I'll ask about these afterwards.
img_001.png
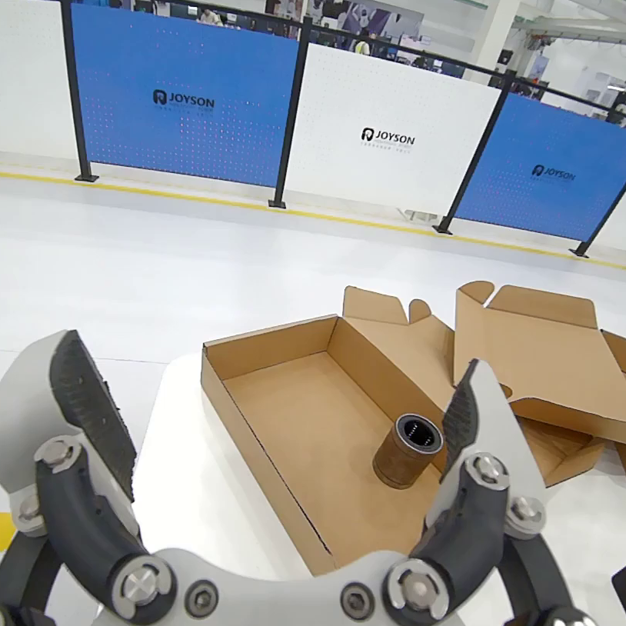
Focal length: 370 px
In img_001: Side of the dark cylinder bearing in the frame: right.
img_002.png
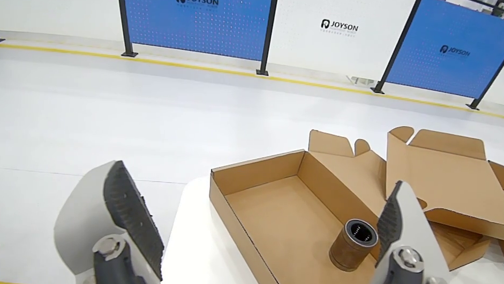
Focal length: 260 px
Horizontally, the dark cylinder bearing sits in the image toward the right.
